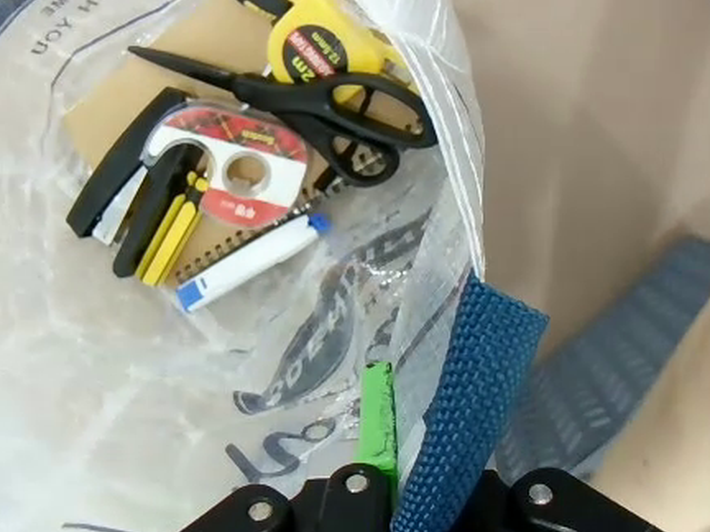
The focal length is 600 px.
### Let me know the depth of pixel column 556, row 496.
About 10 cm

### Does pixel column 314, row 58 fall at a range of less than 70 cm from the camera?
Yep

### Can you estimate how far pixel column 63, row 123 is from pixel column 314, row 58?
About 18 cm

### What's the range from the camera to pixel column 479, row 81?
About 35 cm

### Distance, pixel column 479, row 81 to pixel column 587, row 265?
About 14 cm

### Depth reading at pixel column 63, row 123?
About 35 cm

